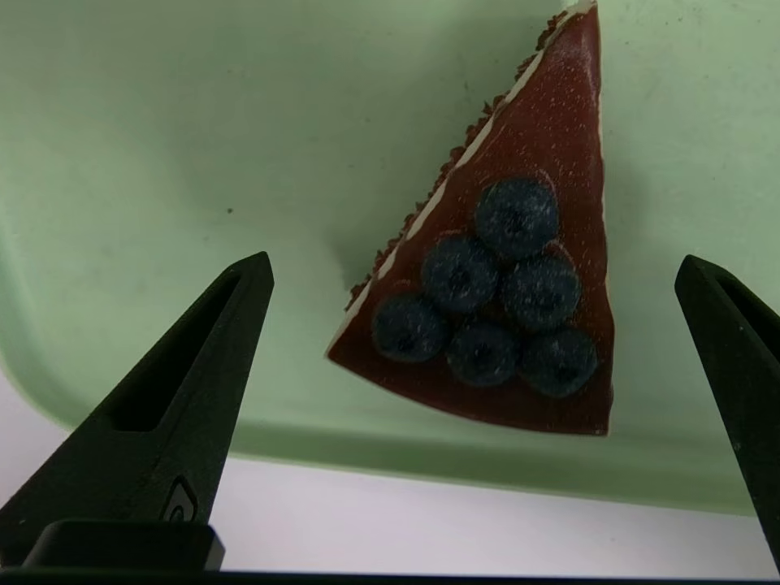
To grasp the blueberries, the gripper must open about 0.5 inches.
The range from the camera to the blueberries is 4.3 inches.
